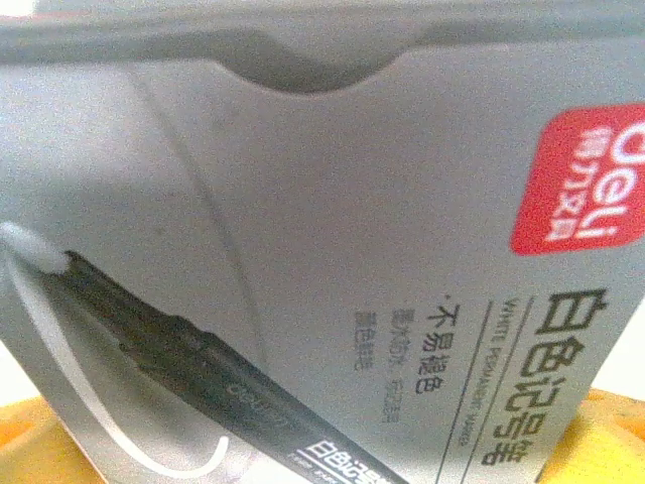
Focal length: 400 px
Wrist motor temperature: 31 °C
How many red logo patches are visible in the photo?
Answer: There is one red logo patch visible.
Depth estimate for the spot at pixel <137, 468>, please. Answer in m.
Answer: 0.070 m
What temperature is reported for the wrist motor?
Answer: The reported wrist motor temperature is 31 °C.
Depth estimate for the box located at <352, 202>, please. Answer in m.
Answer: 0.040 m
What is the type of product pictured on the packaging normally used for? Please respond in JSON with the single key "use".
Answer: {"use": "writing or making marks on surfaces"}
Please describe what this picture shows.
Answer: The picture shows a close-up of a grey Deli box for white permanent markers, printed with a marker drawing a white line, with yellow gripper parts visible at the lower left and right edges.
